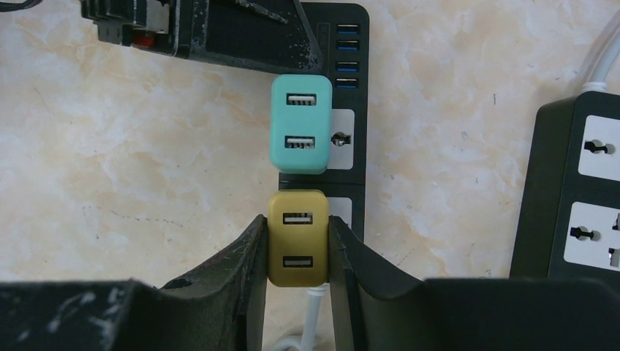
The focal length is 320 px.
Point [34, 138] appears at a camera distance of 21 cm.
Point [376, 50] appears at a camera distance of 21 cm.
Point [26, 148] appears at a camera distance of 21 cm.
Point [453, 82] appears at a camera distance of 21 cm.
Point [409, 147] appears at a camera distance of 21 cm.
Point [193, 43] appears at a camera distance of 11 cm.
